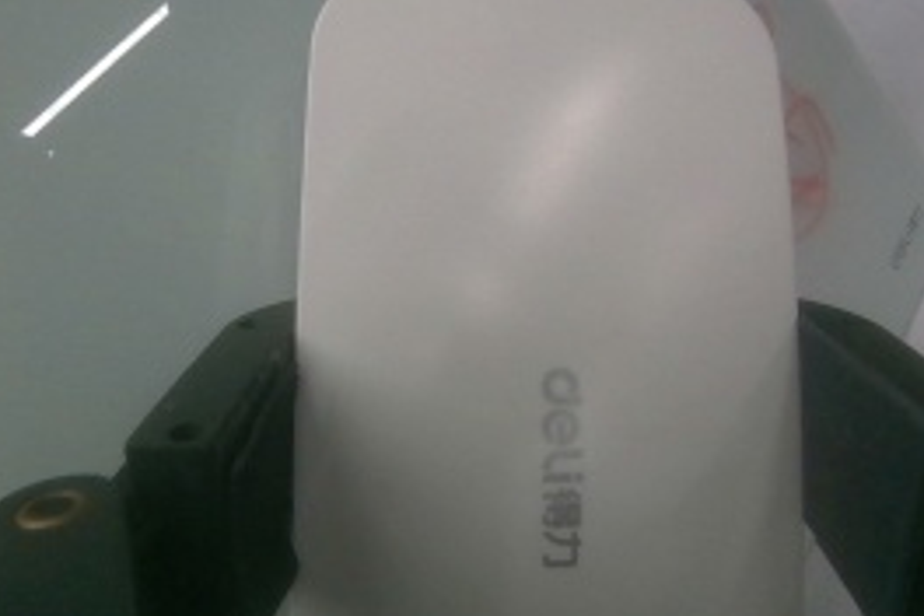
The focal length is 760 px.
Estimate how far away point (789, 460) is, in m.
0.09
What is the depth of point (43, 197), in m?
0.10
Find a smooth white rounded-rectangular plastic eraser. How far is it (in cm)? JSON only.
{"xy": [547, 537], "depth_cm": 8.0}
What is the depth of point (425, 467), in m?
0.08
